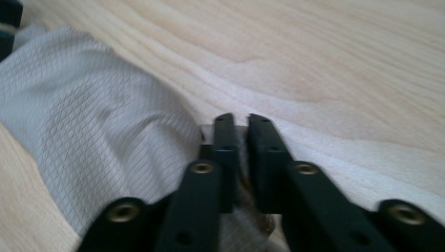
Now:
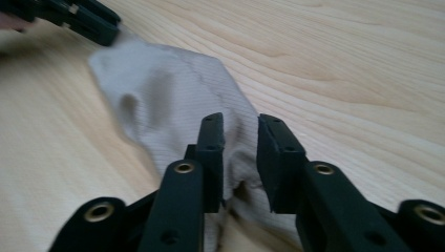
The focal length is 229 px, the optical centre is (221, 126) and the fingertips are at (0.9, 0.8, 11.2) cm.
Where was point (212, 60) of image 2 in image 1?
[150, 76]
